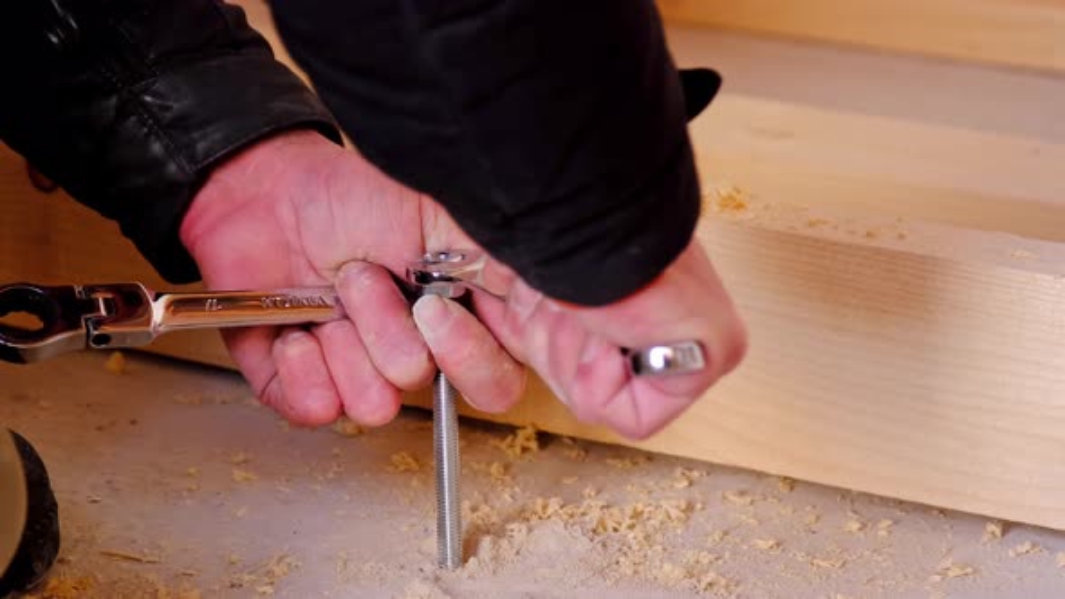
1. Determine whether the bolt thread is narrower than 2 cm.
Yes
2. Can you tell how far the bolt thread is from the camera? Reply in plain English.
90.7 cm, roughly.
3. Give me the width of the metal tool handle near x=212, y=313, please. Reply in plain English.
I'd estimate 1.4 cm.
4. Work out how long the wrench head near x=446, y=271 is. Reply in plain English.
Somewhere around 3.1 cm.
5. Estimate the true distance between the metal tool handle near x=212, y=313 and the bolt thread near x=446, y=473. Reply in plain English.
I get 11.4 cm.
